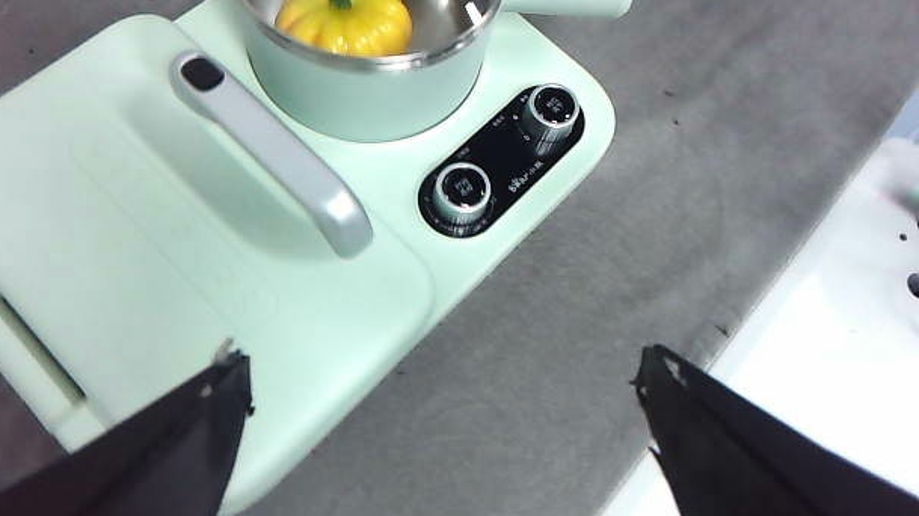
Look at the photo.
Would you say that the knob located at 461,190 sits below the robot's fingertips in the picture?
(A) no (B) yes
A
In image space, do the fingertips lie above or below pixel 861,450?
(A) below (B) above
B
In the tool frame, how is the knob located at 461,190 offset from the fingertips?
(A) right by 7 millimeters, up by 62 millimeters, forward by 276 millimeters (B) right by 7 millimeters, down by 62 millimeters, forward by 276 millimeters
B
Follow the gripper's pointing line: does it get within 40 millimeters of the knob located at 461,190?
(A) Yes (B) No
B
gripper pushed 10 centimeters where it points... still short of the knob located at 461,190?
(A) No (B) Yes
B
